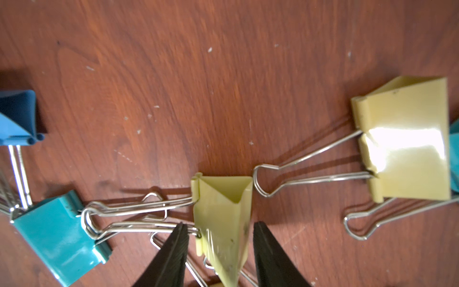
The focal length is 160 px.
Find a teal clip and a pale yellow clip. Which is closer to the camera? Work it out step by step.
Teal clip: pixel (48, 226), depth ≈ 9.6 cm
Pale yellow clip: pixel (400, 115), depth ≈ 6.8 cm
Comparison: 6.8 < 9.6
Answer: pale yellow clip
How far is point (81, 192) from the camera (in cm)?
10.3
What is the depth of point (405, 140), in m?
0.070
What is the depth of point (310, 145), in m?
0.088
